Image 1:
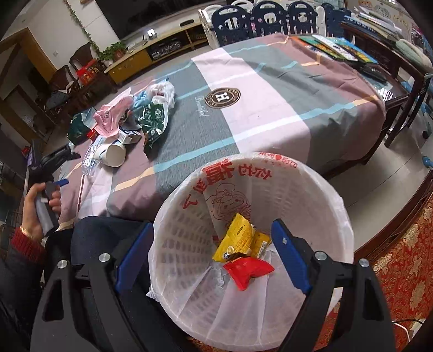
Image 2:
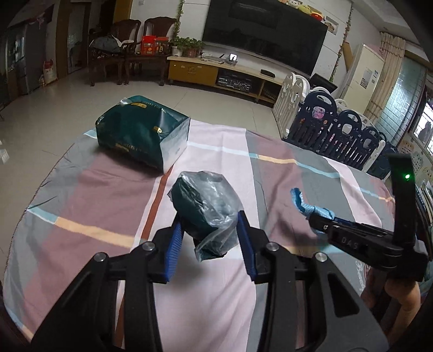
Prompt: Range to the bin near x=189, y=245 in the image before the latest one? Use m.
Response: 0.294 m

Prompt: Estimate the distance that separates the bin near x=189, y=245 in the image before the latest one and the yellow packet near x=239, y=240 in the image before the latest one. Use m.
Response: 0.095 m

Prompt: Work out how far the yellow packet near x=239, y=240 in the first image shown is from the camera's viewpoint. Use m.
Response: 0.297 m

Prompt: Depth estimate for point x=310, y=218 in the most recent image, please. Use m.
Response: 0.190 m

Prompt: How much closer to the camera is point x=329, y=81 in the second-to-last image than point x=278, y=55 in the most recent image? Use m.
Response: 1.461 m

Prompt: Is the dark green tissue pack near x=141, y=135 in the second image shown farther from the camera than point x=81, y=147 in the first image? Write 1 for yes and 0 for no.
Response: 0

